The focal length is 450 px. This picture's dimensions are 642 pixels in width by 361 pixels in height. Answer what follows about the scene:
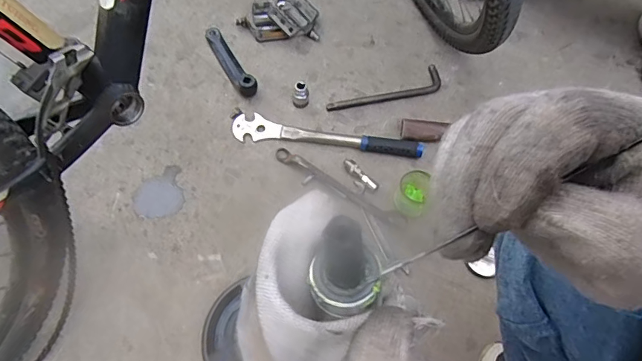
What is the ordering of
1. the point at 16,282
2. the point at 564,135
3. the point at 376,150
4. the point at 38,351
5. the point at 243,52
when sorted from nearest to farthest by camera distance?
the point at 564,135 → the point at 16,282 → the point at 38,351 → the point at 376,150 → the point at 243,52

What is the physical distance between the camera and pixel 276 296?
0.176 metres

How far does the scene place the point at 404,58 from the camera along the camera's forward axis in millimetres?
970

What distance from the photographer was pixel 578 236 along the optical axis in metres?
0.159

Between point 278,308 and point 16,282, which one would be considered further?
point 16,282

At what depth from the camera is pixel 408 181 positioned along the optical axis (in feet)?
2.590

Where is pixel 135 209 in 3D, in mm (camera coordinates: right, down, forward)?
(-314, 49, 764)

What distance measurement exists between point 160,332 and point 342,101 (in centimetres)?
52.0

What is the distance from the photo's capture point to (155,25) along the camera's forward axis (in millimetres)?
964

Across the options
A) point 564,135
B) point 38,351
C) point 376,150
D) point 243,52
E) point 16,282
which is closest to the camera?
point 564,135

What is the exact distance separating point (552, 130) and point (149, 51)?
0.929m

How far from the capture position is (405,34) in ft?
3.283

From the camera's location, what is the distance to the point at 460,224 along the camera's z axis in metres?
0.181

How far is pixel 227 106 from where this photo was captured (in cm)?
87.8

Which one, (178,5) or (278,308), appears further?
(178,5)

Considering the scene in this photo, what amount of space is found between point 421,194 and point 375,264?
0.613 metres

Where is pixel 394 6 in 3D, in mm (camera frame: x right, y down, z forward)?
(171, -405, 1046)

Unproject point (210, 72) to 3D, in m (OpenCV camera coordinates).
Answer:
(-0.227, -0.222, 0.920)

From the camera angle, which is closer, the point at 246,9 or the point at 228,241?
the point at 228,241

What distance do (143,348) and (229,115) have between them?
431mm

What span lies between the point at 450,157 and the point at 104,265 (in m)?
0.665

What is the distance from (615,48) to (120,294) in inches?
43.46

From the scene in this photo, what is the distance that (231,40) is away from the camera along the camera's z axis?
37.93 inches
